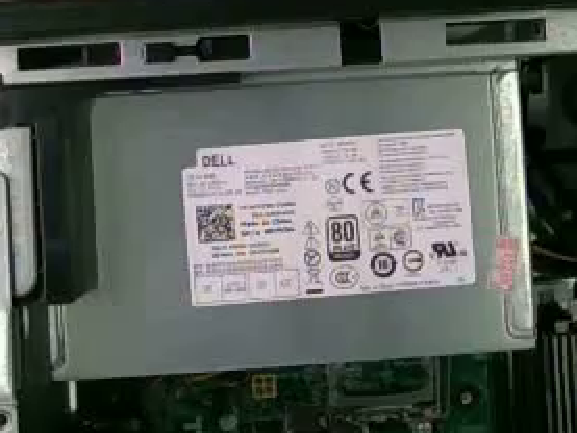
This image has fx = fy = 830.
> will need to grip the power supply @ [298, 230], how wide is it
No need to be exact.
Approximately 8 centimetres
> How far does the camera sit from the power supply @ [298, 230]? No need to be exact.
Approximately 22 centimetres
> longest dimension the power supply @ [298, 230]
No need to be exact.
Approximately 12 centimetres
